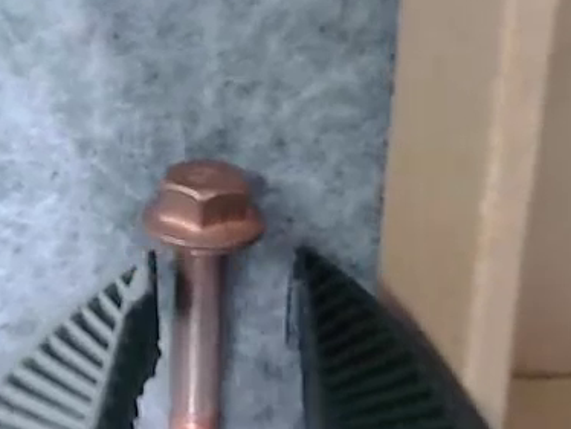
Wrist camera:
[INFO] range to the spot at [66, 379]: 9.1 centimetres
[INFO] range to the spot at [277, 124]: 11.8 centimetres
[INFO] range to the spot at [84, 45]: 10.9 centimetres
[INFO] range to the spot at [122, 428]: 9.5 centimetres
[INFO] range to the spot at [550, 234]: 12.9 centimetres
